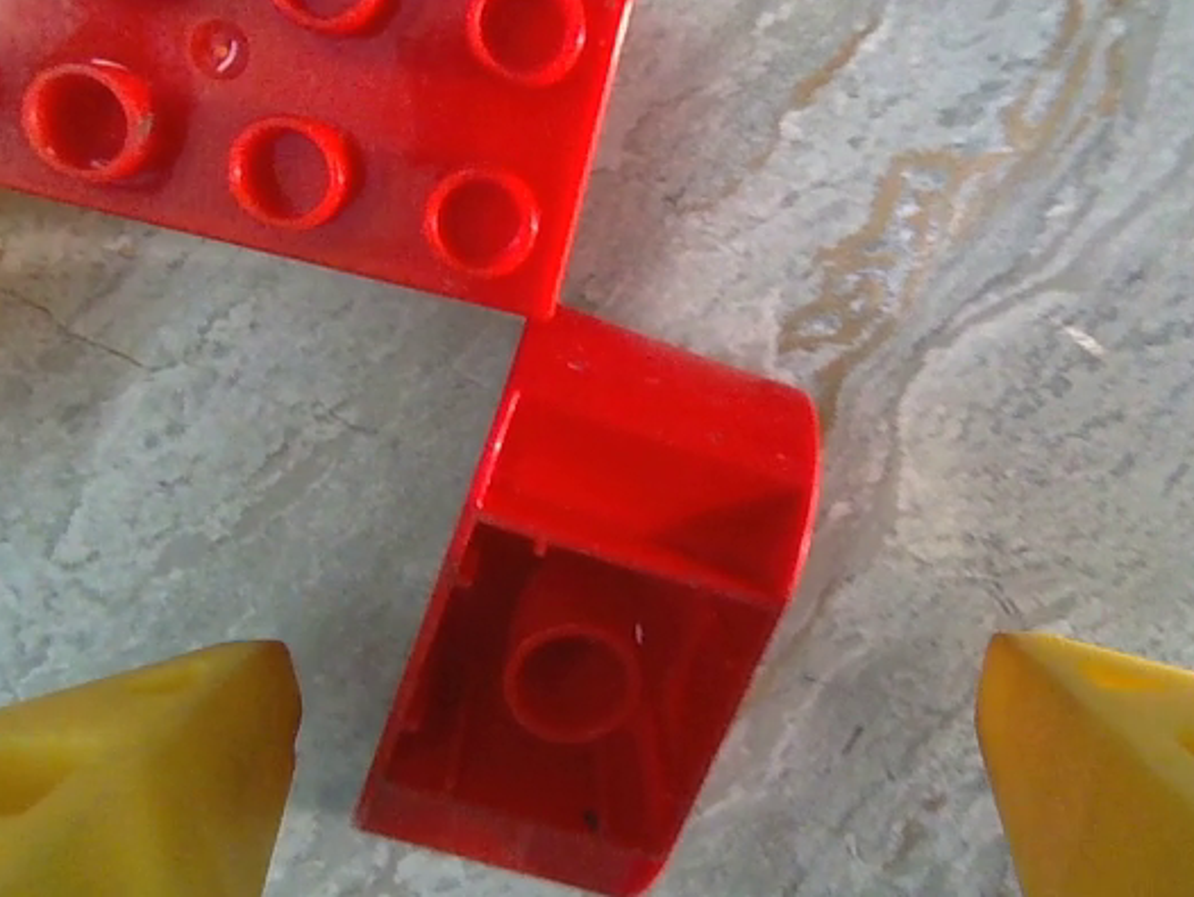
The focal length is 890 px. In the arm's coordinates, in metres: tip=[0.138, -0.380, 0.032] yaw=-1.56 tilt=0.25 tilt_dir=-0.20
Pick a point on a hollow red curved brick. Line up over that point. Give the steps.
Hollow red curved brick: at (611, 634)
Going straight down, the gripper lands at: (634, 688)
Error right in the image ≈ -0.003 m
Error up in the image ≈ 0.008 m
Image right, in the arm's axes = (cos(yaw), sin(yaw)) = (cos(-1.56), sin(-1.56)) = (0.011, -1.000)
Image up, in the arm's axes = (-sin(yaw), cos(yaw)) = (1.000, 0.011)
Move = error right · image right + error up · image up = -0.003 · (0.011, -1.000) + 0.008 · (1.000, 0.011) = (0.008, 0.003) m
New position = tip + move = (0.138, -0.380) + (0.008, 0.003) = (0.146, -0.377) m
Distance to move = √(0.008² + 0.003²) = 0.009 m
Lined up already (within 0.02 m)? 0.009 < 0.02, so yes
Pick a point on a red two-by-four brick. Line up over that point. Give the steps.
Red two-by-four brick: at (271, 57)
Going straight down, the gripper lands at: (634, 688)
Error right in the image ≈ -0.029 m
Error up in the image ≈ 0.061 m
Image right, in the arm's axes = (cos(yaw), sin(yaw)) = (cos(-1.56), sin(-1.56)) = (0.011, -1.000)
Image up, in the arm's axes = (-sin(yaw), cos(yaw)) = (1.000, 0.011)
Move = error right · image right + error up · image up = -0.029 · (0.011, -1.000) + 0.061 · (1.000, 0.011) = (0.061, 0.030) m
New position = tip + move = (0.138, -0.380) + (0.061, 0.030) = (0.199, -0.350) m
Distance to move = √(0.061² + 0.030²) = 0.068 m
Lined up already (within 0.02 m)? 0.068 ≥ 0.02, so no
